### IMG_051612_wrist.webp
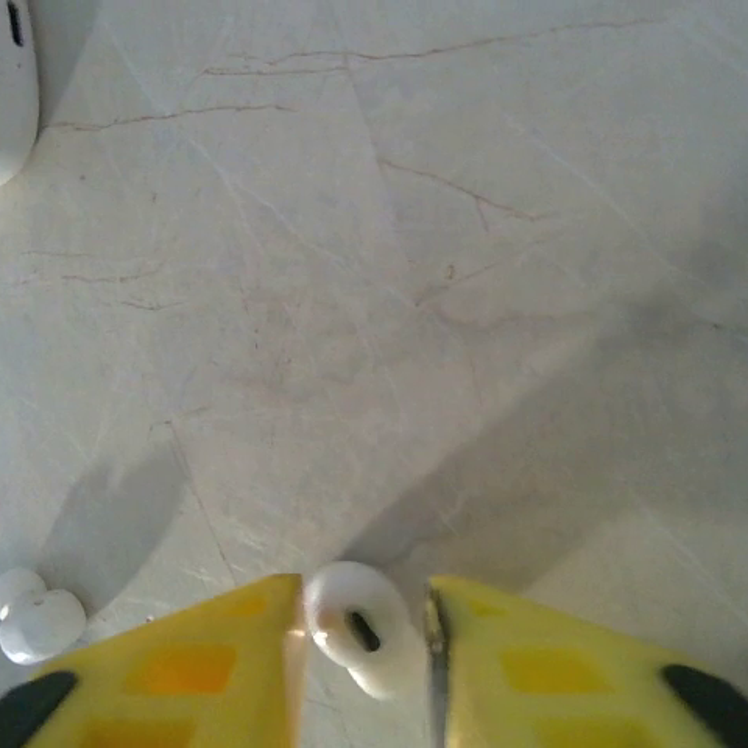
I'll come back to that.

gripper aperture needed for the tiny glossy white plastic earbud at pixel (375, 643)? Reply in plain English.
16 millimetres or so.

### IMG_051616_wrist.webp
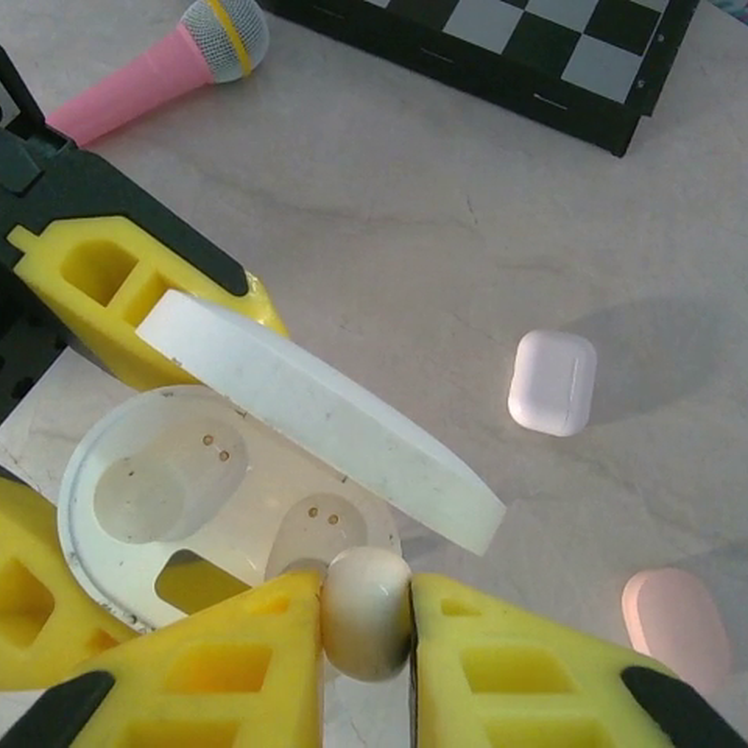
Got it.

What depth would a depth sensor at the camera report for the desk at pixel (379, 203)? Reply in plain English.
390 millimetres.

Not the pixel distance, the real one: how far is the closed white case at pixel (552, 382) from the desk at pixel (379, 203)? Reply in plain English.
approx 157 millimetres

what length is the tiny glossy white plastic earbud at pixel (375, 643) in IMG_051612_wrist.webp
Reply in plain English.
Looks like 26 millimetres.

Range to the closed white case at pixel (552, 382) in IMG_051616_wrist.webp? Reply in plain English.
Maybe 336 millimetres.

